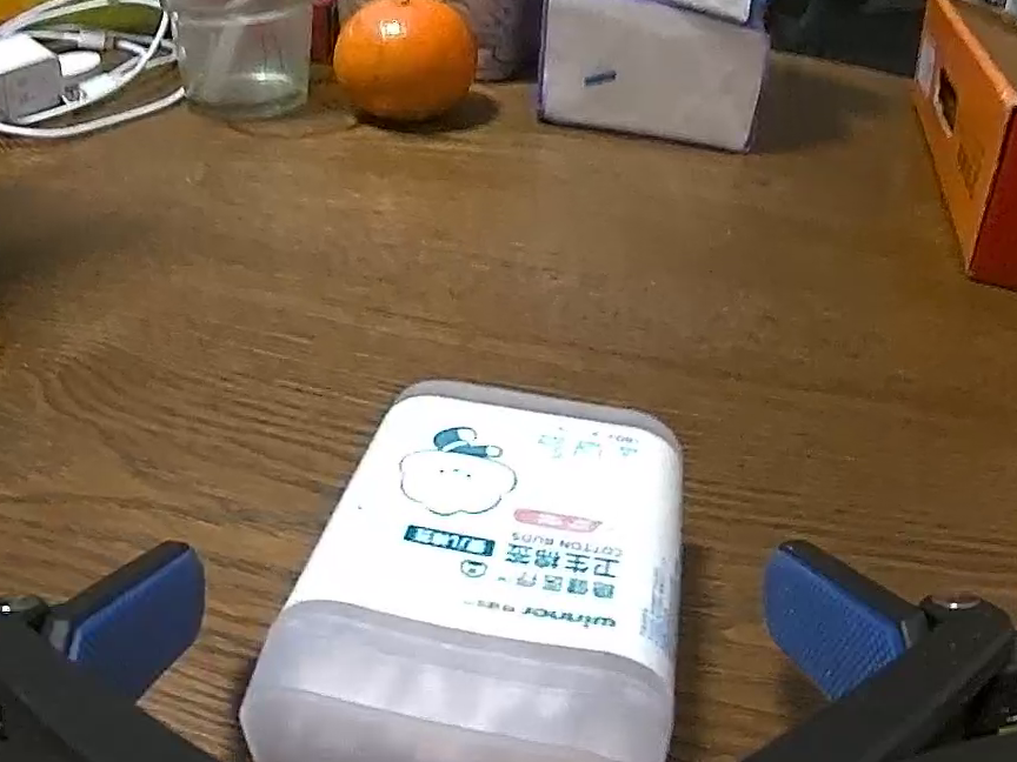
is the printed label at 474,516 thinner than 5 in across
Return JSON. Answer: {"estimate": true}
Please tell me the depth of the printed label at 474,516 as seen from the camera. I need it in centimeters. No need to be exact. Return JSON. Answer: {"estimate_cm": 15}
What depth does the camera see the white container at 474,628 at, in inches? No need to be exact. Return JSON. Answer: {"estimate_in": 5}
